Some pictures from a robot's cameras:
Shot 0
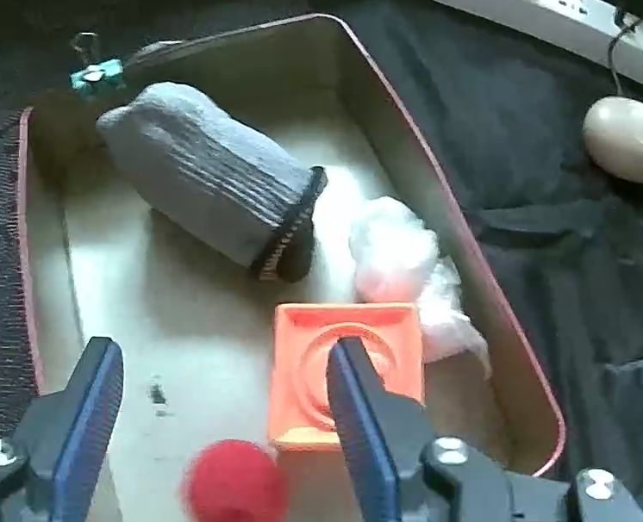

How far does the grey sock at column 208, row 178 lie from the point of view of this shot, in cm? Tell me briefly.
Around 22.2cm.
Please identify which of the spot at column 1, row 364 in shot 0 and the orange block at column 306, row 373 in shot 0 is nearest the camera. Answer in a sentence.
The orange block at column 306, row 373 in shot 0 is closer.
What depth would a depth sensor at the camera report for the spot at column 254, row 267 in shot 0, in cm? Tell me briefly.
About 22.8cm from the camera.
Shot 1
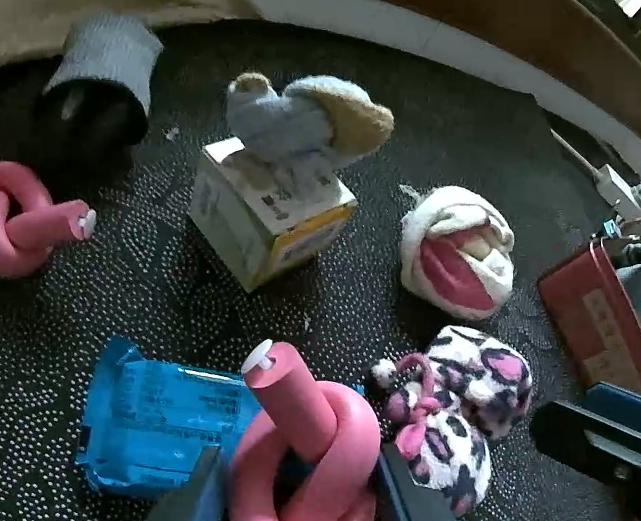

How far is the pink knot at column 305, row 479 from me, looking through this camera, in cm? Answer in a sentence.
Its depth is about 10.5cm.
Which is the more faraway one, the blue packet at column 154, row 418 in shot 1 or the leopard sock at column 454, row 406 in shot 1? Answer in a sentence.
That would be the leopard sock.
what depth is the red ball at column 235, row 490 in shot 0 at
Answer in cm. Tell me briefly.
17.8cm from the camera.
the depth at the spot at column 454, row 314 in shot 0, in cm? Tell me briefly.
Approximately 20.3cm.
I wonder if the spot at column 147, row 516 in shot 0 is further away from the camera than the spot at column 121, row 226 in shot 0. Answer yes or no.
no
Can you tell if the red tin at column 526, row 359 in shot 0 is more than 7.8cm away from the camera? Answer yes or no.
yes
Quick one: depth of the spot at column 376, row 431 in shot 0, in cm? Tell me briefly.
9.3cm or so.
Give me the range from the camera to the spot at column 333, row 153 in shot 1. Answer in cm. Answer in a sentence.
I'd say 14.2cm.
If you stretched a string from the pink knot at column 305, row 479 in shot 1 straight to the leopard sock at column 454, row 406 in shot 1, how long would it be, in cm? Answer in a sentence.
It comes to 7.1cm.
